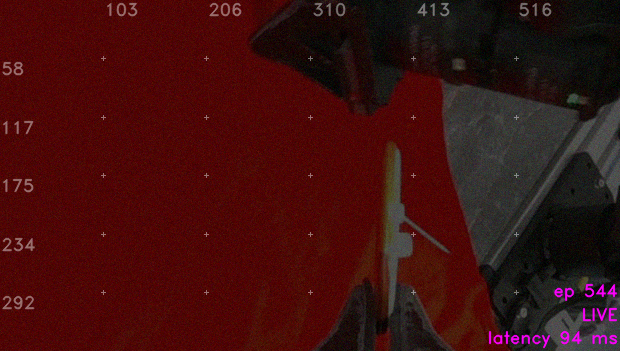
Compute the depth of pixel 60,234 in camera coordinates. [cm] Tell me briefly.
Looks like 31.2 cm.
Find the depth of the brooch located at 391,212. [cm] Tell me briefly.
Approximately 11.3 cm.
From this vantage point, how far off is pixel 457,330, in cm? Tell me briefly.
The depth is 42.5 cm.
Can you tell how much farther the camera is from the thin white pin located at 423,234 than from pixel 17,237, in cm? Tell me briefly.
It's 12.0 cm deeper.
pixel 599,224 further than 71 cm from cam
nope
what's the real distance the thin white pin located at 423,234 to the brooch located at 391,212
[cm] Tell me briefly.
Around 31.8 cm.
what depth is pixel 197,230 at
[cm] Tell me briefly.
Approximately 34.5 cm.
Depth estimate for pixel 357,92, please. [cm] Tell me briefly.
Maybe 30.8 cm.
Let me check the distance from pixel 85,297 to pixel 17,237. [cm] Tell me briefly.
Around 4.3 cm, point to point.
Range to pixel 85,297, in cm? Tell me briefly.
Roughly 31.1 cm.
